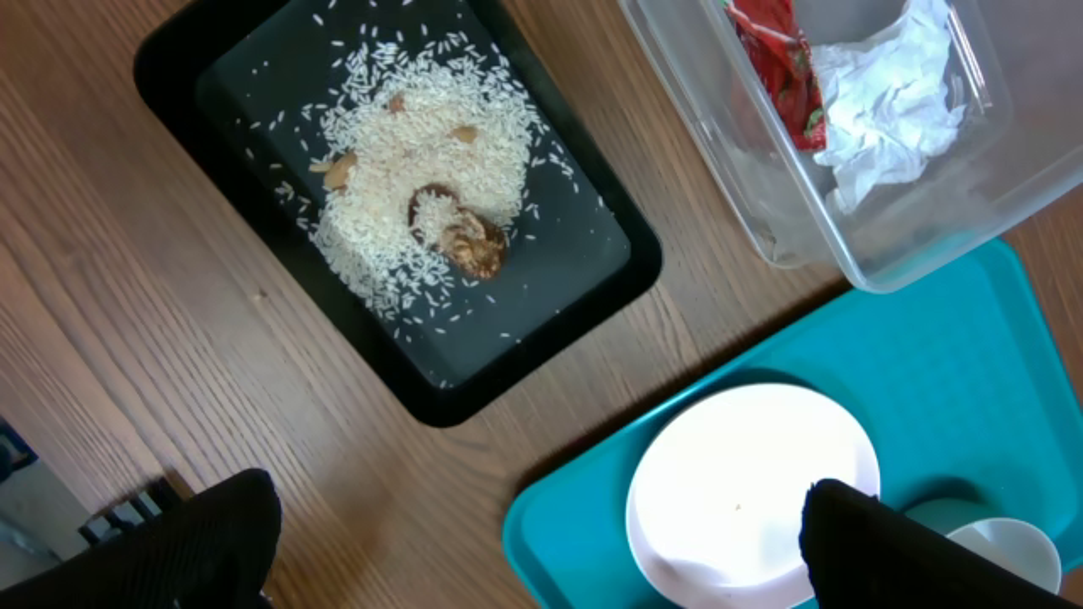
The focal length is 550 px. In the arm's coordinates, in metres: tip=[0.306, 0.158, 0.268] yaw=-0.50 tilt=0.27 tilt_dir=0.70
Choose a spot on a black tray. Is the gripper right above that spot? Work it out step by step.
Black tray: at (577, 271)
Going straight down, the gripper lands at: (501, 273)
Gap right in the picture ≈ 0.051 m
Gap up in the picture ≈ 0.001 m
Picture right, in the arm's axes = (cos(yaw), sin(yaw)) = (cos(-0.50), sin(-0.50)) = (0.878, -0.479)
Picture up, in the arm's axes = (-sin(yaw), cos(yaw)) = (0.479, 0.878)
Move = gap right × picture right + gap up × picture up = 0.051 × (0.878, -0.479) + 0.001 × (0.479, 0.878) = (0.045, -0.024) m
Goal = tip + move = (0.306, 0.158) + (0.045, -0.024) = (0.351, 0.134) m
Length of the move = √(0.045² + (-0.024)²) = 0.051 m
Lined up (within 0.02 m)? 0.051 ≥ 0.02, so no
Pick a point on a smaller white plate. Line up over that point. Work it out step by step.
Smaller white plate: at (735, 462)
Going straight down, the gripper lands at: (501, 273)
Gap right in the picture ≈ 0.170 m
Gap up in the picture ≈ -0.140 m
Picture right, in the arm's axes = (cos(yaw), sin(yaw)) = (cos(-0.50), sin(-0.50)) = (0.878, -0.479)
Picture up, in the arm's axes = (-sin(yaw), cos(yaw)) = (0.479, 0.878)
Move = gap right × picture right + gap up × picture up = 0.170 × (0.878, -0.479) + (-0.140) × (0.479, 0.878) = (0.082, -0.204) m
Goal = tip + move = (0.306, 0.158) + (0.082, -0.204) = (0.388, -0.046) m
Length of the move = √(0.082² + (-0.204)²) = 0.220 m
Lined up already (within 0.02 m)? 0.220 ≥ 0.02, so no
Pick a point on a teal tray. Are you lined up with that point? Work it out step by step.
Teal tray: at (934, 357)
Going straight down, the gripper lands at: (501, 273)
Gap right in the picture ≈ 0.317 m
Gap up in the picture ≈ -0.063 m
Picture right, in the arm's axes = (cos(yaw), sin(yaw)) = (cos(-0.50), sin(-0.50)) = (0.878, -0.479)
Picture up, in the arm's axes = (-sin(yaw), cos(yaw)) = (0.479, 0.878)
Move = gap right × picture right + gap up × picture up = 0.317 × (0.878, -0.479) + (-0.063) × (0.479, 0.878) = (0.248, -0.207) m
Goal = tip + move = (0.306, 0.158) + (0.248, -0.207) = (0.554, -0.049) m
Length of the move = √(0.248² + (-0.207)²) = 0.323 m
Lined up (within 0.02 m)? 0.323 ≥ 0.02, so no
